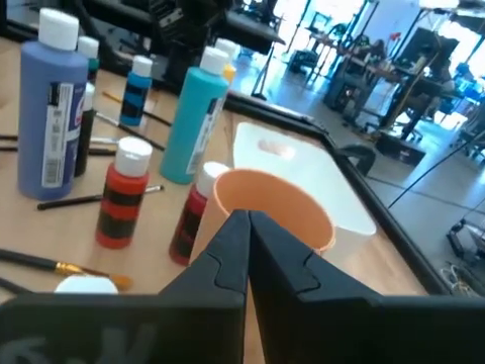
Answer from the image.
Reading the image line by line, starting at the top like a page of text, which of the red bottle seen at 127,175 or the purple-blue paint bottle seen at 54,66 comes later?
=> the red bottle
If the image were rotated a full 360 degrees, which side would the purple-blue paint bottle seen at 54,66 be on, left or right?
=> left
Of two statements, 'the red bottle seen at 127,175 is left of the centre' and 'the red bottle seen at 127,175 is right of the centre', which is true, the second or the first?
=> the first
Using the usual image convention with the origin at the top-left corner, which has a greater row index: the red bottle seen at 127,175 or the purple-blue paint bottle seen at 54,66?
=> the red bottle
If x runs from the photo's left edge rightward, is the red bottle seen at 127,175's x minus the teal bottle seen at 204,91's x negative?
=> yes
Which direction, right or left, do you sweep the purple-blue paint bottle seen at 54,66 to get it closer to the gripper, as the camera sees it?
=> right
